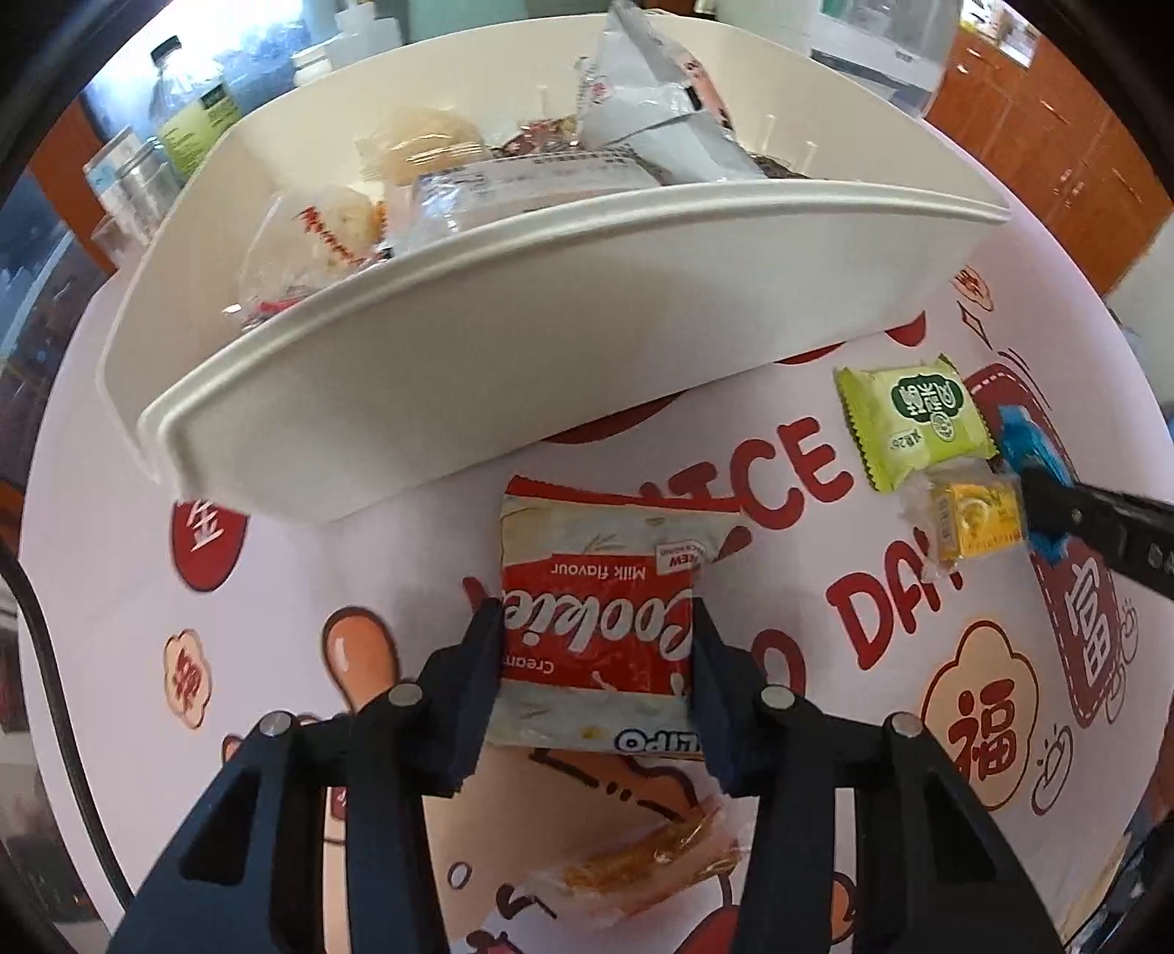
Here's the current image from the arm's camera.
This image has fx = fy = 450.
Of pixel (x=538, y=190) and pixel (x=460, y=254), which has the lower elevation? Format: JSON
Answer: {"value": "pixel (x=538, y=190)"}
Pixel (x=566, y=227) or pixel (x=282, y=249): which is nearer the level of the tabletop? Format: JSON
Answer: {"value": "pixel (x=282, y=249)"}
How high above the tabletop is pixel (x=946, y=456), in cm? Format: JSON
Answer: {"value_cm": 1.5}
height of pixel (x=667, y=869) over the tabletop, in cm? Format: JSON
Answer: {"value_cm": 1.8}
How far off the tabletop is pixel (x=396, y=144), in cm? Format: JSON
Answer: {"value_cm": 4.1}
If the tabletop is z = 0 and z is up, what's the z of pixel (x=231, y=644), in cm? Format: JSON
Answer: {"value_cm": 0.0}
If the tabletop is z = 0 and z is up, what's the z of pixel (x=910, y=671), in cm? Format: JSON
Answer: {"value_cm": 0.0}
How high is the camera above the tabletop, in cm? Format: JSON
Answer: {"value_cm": 13.1}
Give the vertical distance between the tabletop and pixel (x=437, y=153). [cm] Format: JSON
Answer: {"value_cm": 3.5}
